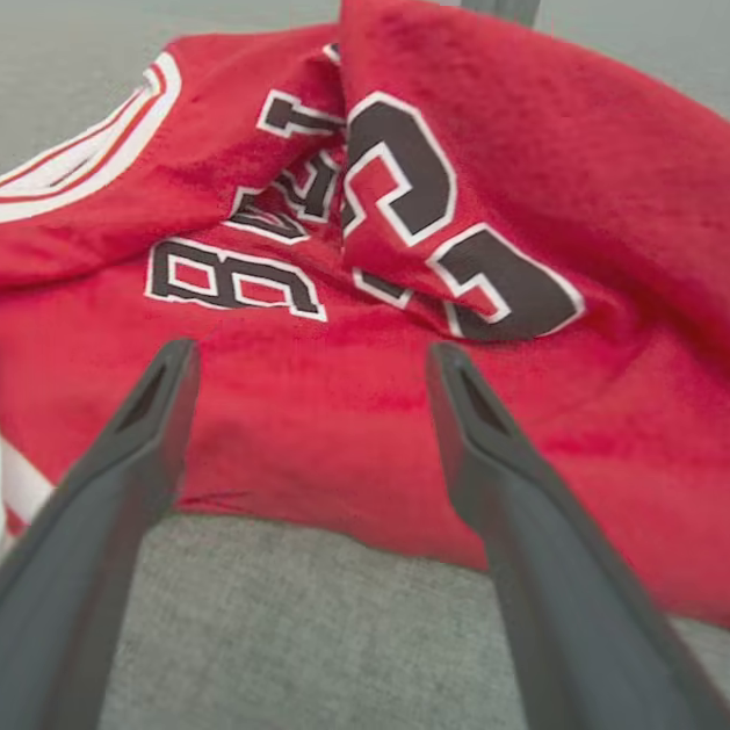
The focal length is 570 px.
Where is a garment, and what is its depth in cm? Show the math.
Location: (592, 276)
Edges: (359, 538), (480, 16)
Size in the image = sqrt((480 - 359)^2 + (538 - 16)^2) = 536 px
Actual size: about 14.7 cm
Depth = focal length * actual size / size in the image = 570 * 14.7 / 536 = 15.6 cm
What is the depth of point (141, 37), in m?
0.364
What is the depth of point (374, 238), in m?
0.170
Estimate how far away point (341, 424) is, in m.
0.150
